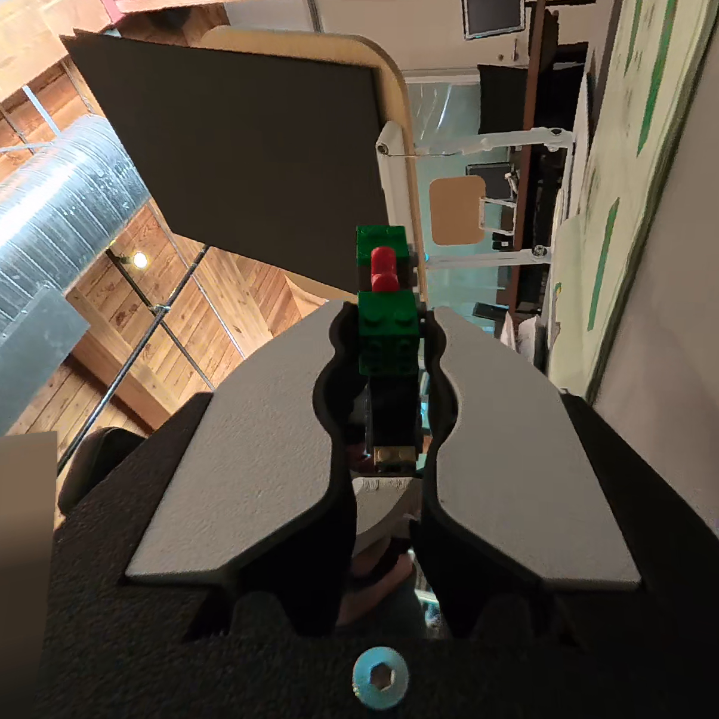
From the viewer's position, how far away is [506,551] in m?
0.065

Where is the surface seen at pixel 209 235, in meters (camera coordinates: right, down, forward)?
(-0.222, -0.189, 0.730)

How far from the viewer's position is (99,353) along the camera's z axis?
307.0cm

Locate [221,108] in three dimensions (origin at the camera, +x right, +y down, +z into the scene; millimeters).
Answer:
(-143, -266, 507)

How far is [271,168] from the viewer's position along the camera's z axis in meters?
0.537

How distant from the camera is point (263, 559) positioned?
0.066 m

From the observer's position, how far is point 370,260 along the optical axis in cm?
14.4

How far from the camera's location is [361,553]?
0.664 ft

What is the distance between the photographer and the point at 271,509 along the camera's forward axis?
2.85 inches

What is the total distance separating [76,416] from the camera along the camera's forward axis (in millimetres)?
3332

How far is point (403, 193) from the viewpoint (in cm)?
44.5

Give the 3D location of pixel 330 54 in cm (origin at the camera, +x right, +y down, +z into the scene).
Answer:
(-2.3, -25.3, 39.1)
